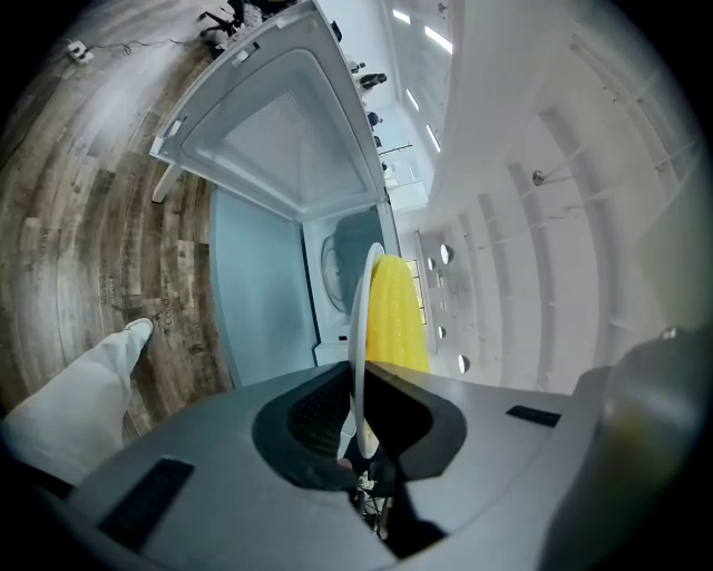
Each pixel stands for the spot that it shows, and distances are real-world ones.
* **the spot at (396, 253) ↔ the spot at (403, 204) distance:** 5.560 metres.
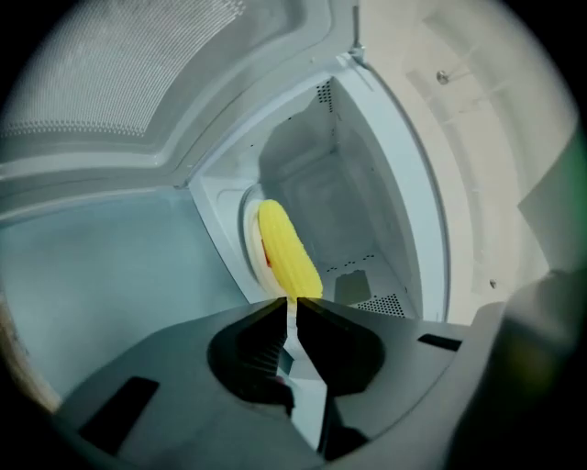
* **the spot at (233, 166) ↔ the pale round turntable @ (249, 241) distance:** 0.110 metres.
